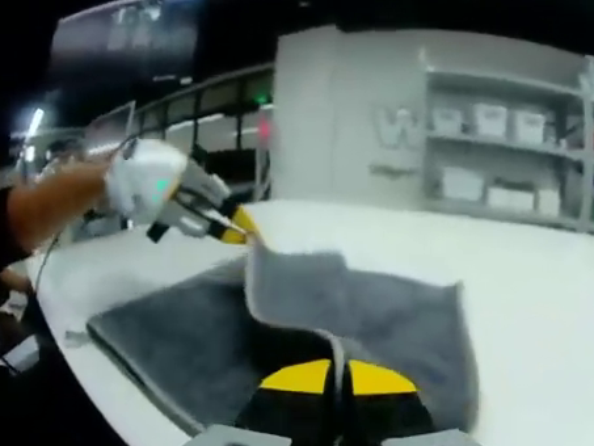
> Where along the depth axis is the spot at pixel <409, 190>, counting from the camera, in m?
Around 2.591 metres.
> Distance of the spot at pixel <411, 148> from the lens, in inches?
Around 99.5 inches.
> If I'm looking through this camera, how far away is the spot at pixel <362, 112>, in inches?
Around 105.5 inches.
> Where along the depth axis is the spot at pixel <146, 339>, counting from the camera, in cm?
Around 23.3 centimetres.
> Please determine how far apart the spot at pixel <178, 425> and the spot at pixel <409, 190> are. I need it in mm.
Around 2766 millimetres.
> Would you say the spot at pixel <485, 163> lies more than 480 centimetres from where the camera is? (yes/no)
No.
